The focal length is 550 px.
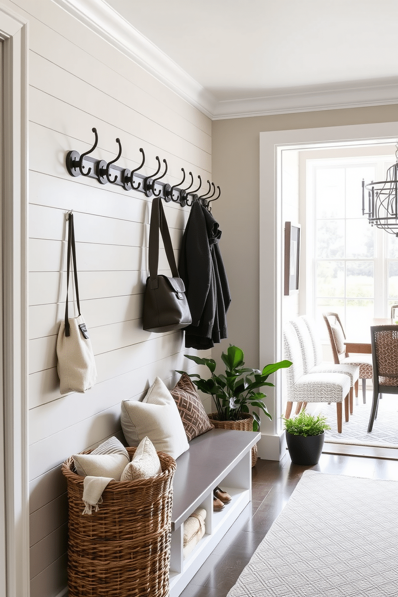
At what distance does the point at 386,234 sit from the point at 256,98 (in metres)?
2.80

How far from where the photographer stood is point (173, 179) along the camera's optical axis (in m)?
3.21

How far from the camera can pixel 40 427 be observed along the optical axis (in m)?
1.97

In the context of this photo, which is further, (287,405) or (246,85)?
(287,405)

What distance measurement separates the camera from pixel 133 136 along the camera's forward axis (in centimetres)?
269

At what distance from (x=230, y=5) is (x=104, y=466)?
1.98 meters

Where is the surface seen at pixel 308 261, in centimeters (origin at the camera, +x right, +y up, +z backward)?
(121, 41, -609)

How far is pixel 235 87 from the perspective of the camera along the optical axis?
350 cm

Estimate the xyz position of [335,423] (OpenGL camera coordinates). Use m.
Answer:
(1.19, -1.10, -4.84)

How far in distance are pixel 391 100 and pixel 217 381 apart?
2090mm

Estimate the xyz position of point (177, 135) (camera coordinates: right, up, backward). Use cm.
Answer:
(-13, 96, -327)

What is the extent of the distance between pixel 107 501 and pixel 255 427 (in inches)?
70.8

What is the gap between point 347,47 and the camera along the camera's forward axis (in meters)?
2.89

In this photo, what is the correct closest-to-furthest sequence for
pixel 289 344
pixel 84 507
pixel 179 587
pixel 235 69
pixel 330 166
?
pixel 84 507 < pixel 179 587 < pixel 235 69 < pixel 289 344 < pixel 330 166

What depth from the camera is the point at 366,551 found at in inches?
102

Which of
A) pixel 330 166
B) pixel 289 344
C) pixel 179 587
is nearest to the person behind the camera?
pixel 179 587

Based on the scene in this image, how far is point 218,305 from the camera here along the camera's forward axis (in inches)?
137

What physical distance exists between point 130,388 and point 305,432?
156 cm

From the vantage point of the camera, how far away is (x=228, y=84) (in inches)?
135

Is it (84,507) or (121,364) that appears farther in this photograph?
(121,364)

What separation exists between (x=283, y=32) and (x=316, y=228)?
367 cm

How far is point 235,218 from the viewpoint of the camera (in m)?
3.90

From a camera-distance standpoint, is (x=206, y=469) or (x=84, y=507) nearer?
(x=84, y=507)
